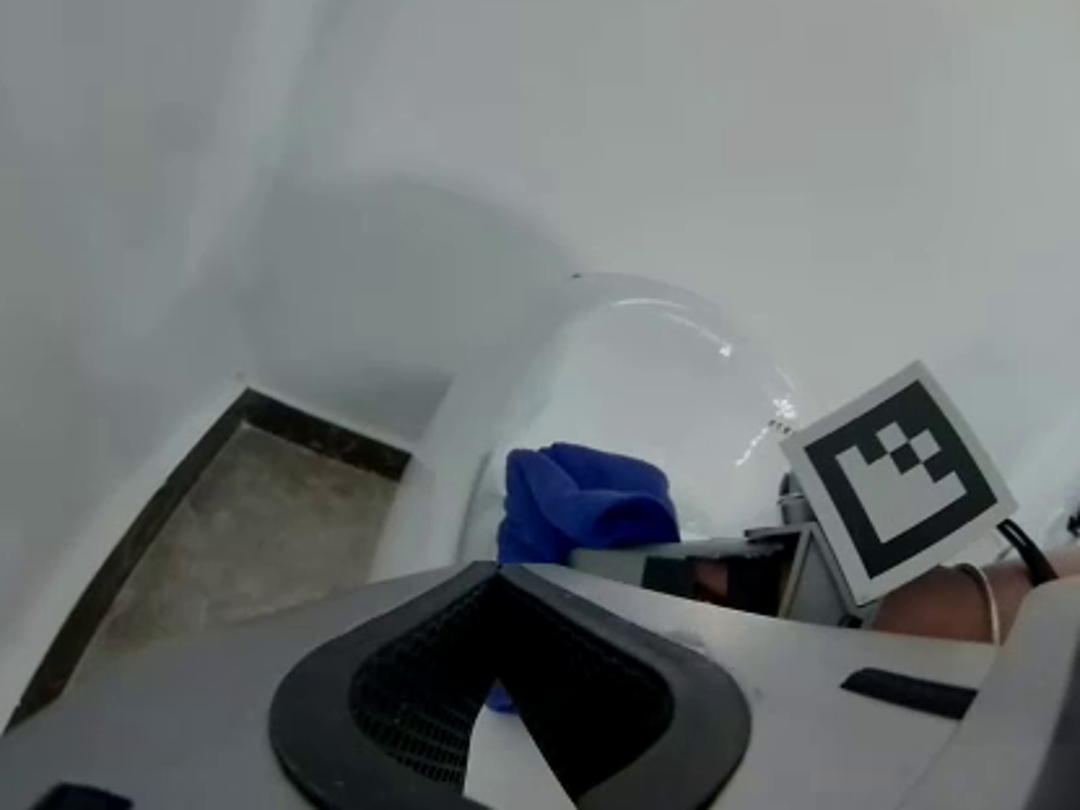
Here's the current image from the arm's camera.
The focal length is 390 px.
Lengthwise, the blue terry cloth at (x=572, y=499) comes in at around 0.087 meters.
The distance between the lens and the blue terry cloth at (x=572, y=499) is 0.184 meters.
